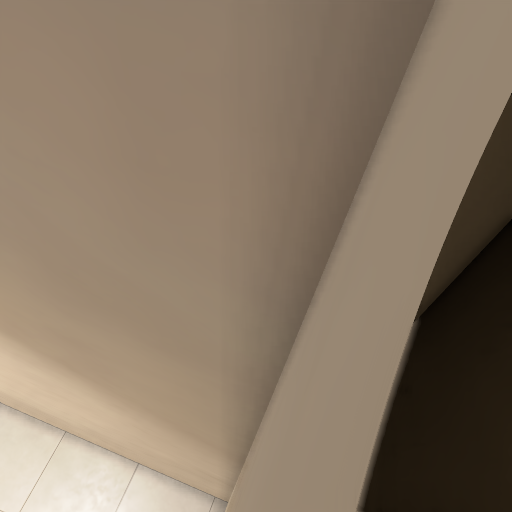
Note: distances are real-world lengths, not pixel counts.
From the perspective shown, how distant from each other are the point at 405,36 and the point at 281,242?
0.090 metres

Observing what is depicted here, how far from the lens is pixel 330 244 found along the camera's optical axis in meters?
0.163

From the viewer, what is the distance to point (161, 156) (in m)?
0.157

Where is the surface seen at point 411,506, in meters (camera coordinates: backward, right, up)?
(-0.223, 0.076, -0.122)

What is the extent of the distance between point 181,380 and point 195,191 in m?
0.280

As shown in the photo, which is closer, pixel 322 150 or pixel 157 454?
pixel 322 150

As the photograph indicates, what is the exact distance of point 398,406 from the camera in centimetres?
30.3

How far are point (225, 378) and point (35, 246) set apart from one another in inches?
6.57

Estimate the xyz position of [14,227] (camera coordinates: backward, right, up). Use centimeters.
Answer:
(-25.8, -13.6, 1.6)

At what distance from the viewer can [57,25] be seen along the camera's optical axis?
4.98 inches

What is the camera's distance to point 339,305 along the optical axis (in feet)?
0.181

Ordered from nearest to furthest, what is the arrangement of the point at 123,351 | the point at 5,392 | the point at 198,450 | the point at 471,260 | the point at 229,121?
the point at 229,121 < the point at 471,260 < the point at 123,351 < the point at 198,450 < the point at 5,392

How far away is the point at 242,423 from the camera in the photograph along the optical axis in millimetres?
461

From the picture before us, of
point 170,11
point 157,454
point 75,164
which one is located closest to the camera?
point 170,11

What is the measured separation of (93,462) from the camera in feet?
5.410

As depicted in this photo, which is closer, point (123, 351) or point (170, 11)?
point (170, 11)

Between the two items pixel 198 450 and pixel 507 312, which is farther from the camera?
pixel 198 450

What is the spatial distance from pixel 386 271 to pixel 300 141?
10.4 centimetres

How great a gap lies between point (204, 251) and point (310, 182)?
0.244 feet

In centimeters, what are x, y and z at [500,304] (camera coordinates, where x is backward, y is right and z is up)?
(-20.6, 11.0, -2.2)

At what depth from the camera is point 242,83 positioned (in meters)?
0.120

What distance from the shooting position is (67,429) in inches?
62.31

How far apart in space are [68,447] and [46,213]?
171.1 centimetres
